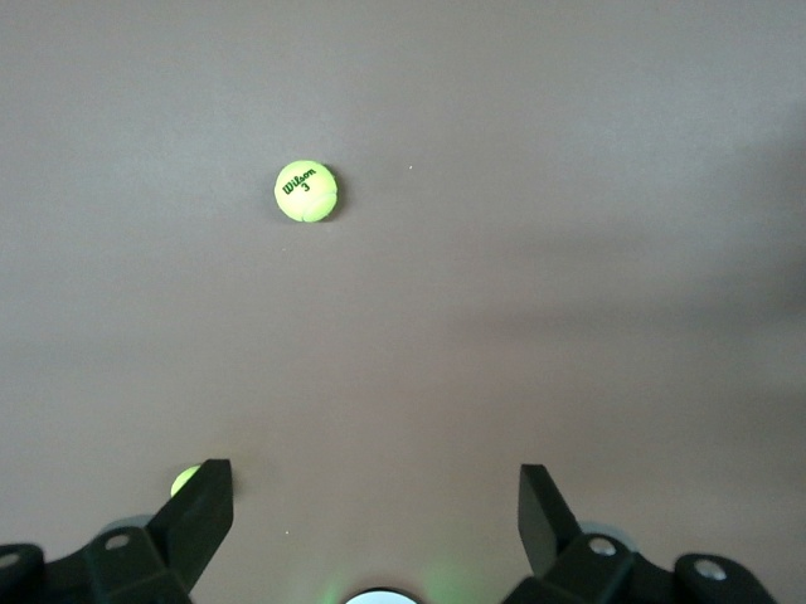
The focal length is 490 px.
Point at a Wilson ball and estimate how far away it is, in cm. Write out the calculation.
Pixel: (306, 191)
Edge pixels: (275, 191), (336, 191)
Size in pixels = 336 - 275 = 61 px
Actual size ≈ 6.6 cm
Distance from the camera = focal length × actual size / size in pixels = 490 × 6.6 / 61 = 53.0 cm
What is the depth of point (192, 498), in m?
0.127
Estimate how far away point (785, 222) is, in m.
0.589
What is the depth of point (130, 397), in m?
0.644
